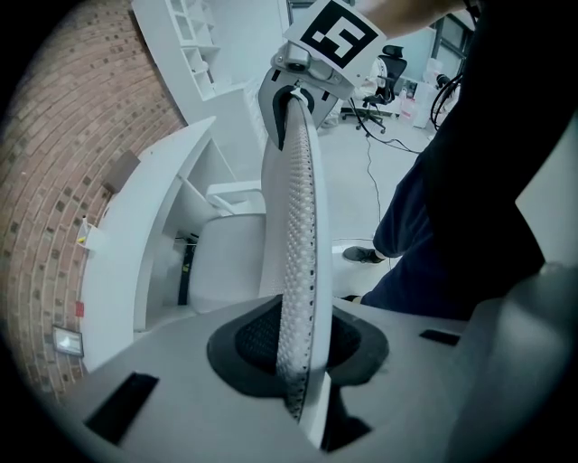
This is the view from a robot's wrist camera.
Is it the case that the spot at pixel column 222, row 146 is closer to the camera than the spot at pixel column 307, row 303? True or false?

false

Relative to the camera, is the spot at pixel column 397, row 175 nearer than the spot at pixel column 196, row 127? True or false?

false

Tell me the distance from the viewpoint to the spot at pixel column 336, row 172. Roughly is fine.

around 120 centimeters

